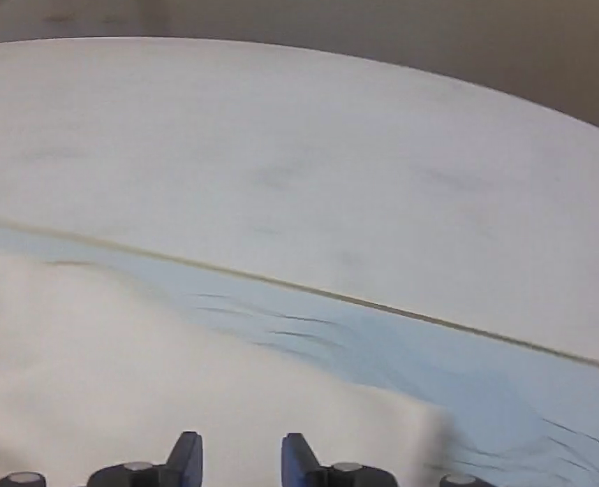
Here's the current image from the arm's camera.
**How far away does the spot at pixel [144, 149] sit from the point where this was shot?**
about 43.7 cm

**What's the camera's distance to the spot at pixel [570, 221]?**
about 38.4 cm

**Range to the spot at pixel [107, 66]?**
about 54.5 cm

**How far from the spot at pixel [107, 66] is the spot at pixel [118, 374]?**
about 39.5 cm

**Where along the depth axis is the spot at pixel [118, 374], counting from the camera?**
about 28.9 cm

**Is the spot at pixel [498, 186] nearer the camera than the spot at pixel [355, 297] is? Reply YES or NO.**
NO

**What depth does the camera see the spot at pixel [347, 309] at?**
about 32.7 cm

